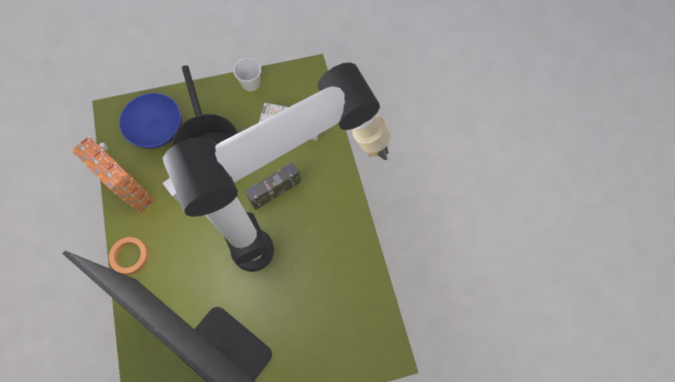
Of point (269, 258) and the cup at (247, 73), the one in front from the camera's view is point (269, 258).
The monitor at (187, 337) sits 1.0m from the camera.
The scene depth at the box at (113, 175) is 1.2m.
The depth offset of point (536, 115) relative to point (176, 120) is 0.8m.
Relative to the camera, point (42, 161) is deeper than point (239, 267) by 0.8m.
